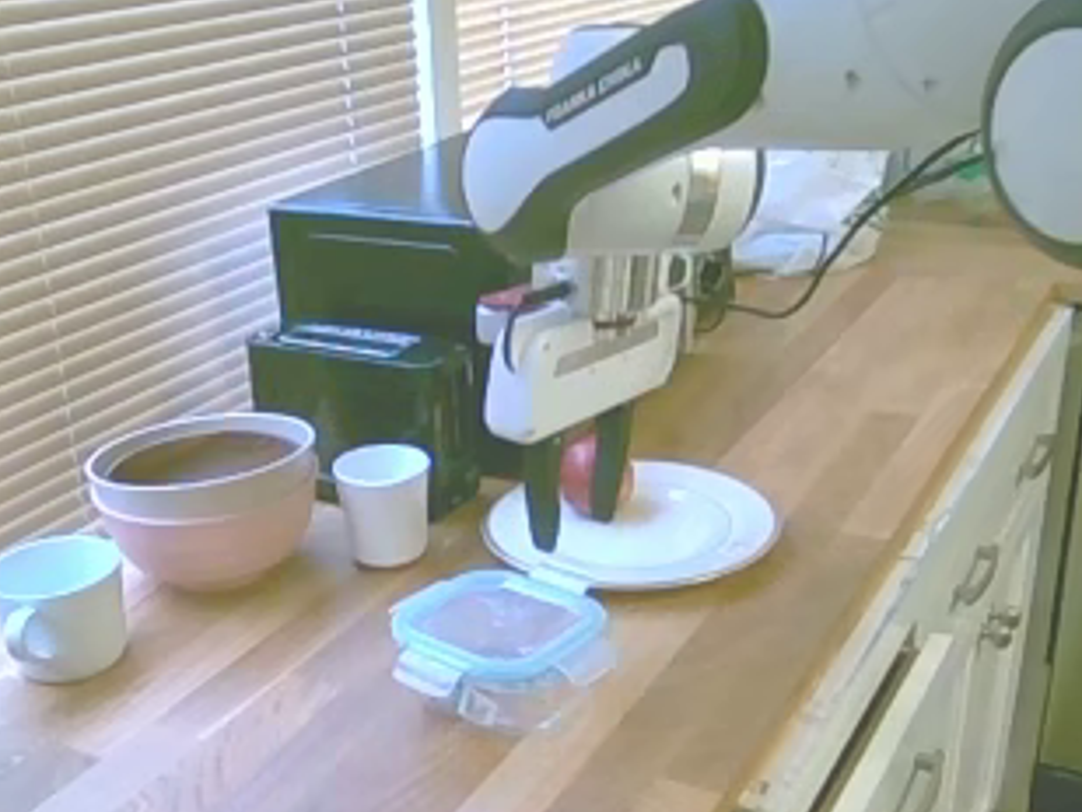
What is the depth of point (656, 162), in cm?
68.1
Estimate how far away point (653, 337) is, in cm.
99.3
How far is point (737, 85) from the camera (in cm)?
61.3
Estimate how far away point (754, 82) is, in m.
0.611
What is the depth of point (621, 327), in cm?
92.4
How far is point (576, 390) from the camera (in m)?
0.925
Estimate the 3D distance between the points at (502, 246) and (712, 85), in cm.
19.0
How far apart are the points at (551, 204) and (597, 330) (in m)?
0.189
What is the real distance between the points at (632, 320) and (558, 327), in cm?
7.2
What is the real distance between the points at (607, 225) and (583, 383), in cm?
16.8
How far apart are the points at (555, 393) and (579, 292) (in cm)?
6.7
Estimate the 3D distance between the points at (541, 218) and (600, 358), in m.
0.202
